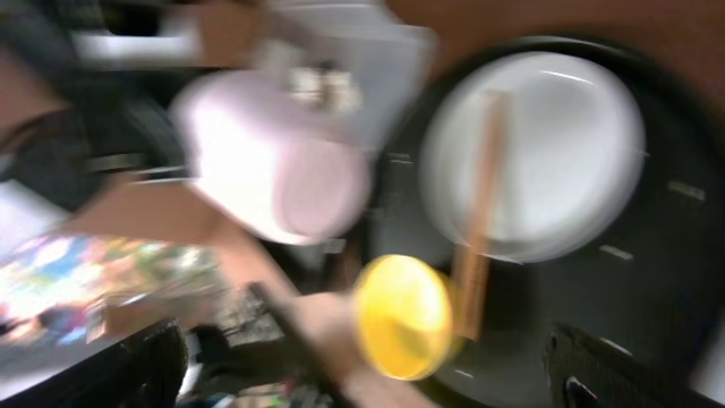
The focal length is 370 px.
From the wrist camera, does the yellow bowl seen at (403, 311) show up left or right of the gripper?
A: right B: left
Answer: A
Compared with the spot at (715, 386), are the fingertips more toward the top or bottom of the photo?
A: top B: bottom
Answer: A
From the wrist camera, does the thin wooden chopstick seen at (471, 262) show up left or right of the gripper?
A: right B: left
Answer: A
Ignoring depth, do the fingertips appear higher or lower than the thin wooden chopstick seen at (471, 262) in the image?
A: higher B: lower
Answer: B
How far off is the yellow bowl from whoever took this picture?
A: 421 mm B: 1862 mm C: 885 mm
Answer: A
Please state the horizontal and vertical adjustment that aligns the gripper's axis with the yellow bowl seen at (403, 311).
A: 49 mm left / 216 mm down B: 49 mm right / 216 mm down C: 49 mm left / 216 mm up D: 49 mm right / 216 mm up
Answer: B
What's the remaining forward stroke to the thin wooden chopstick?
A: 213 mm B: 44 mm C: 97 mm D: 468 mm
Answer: A
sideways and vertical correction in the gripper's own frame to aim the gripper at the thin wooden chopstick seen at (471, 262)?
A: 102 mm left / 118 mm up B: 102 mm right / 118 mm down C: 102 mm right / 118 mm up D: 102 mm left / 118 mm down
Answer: B
